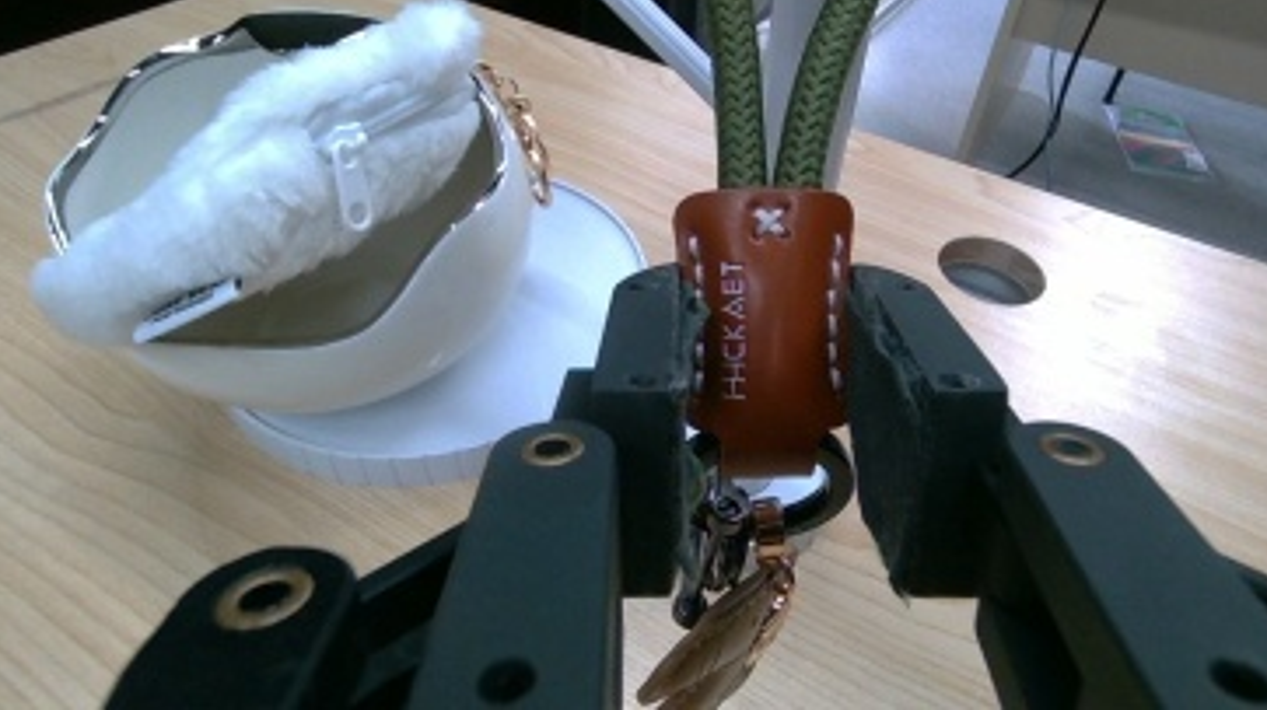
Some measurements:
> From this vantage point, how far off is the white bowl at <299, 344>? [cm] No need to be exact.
20 cm
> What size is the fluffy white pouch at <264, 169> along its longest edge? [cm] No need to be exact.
11 cm
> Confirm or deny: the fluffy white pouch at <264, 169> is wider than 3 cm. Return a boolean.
true
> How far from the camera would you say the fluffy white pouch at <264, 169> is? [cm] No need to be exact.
17 cm
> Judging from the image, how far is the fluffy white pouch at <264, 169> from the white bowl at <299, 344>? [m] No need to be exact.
0.06 m
